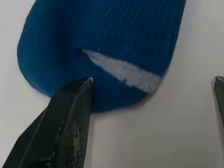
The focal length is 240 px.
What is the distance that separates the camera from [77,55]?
0.341 feet

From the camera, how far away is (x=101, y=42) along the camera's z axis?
101mm

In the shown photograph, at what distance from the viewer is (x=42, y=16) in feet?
0.377

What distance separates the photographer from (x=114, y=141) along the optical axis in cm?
9.8

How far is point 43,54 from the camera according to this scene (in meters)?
0.107

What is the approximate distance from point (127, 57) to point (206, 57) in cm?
3.4

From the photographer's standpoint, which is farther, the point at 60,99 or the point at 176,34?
the point at 176,34

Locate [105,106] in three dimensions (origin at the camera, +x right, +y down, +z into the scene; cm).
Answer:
(-0.3, 0.9, 9.7)

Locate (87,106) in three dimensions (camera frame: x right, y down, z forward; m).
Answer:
(-0.009, 0.008, 0.090)

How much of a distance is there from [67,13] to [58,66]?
31mm

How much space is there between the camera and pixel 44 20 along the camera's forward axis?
0.375ft

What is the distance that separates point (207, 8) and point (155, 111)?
5.5 centimetres

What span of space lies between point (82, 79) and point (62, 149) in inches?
1.31

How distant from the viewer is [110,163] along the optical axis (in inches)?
3.73

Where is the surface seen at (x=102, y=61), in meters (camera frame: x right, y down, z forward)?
(-0.004, -0.009, 0.100)

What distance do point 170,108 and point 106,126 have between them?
1.05 inches

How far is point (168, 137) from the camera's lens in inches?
3.67

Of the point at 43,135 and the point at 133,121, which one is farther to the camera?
the point at 133,121

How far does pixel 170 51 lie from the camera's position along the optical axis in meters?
0.104

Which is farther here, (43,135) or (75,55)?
(75,55)
